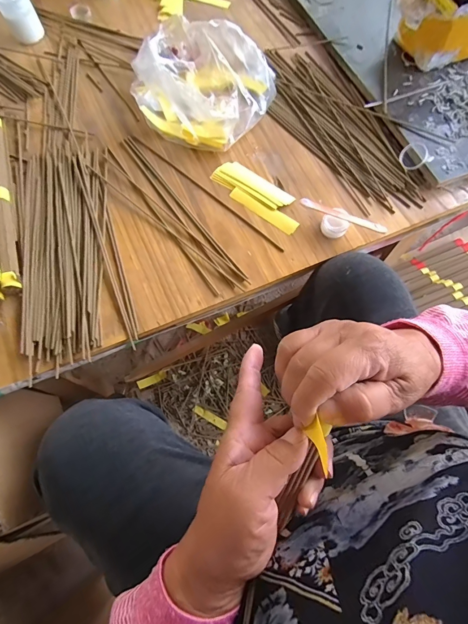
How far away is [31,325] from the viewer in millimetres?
423

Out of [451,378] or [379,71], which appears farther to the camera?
[379,71]

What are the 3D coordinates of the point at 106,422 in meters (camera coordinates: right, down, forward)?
(-0.147, 0.128, 0.383)

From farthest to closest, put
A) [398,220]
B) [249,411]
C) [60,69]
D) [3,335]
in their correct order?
1. [60,69]
2. [398,220]
3. [3,335]
4. [249,411]

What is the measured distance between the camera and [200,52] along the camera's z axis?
57.1cm

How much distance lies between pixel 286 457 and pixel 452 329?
158mm

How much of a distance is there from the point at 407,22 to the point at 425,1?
3.1cm

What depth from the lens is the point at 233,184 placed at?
1.661ft

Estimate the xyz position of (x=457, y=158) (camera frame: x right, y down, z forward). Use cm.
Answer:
(33.3, -22.8, 49.4)

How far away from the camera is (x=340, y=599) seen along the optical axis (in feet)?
0.555

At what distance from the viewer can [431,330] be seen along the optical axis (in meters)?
0.240

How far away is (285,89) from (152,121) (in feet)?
0.771

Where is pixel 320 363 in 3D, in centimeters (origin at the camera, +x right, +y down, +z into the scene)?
(5.0, 3.0, 19.1)

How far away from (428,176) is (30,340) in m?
0.601

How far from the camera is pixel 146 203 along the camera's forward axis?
49.7 cm

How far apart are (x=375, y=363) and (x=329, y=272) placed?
10.60 inches

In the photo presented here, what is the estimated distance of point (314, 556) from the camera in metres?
0.196

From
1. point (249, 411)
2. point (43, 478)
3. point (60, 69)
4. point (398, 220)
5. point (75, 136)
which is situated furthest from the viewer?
point (60, 69)

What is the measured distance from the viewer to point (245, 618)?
0.630ft

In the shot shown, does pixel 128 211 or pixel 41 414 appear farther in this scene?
pixel 41 414

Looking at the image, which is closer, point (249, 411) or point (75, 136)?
point (249, 411)

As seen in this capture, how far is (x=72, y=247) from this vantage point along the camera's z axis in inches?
18.21

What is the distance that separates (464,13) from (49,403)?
2.938ft
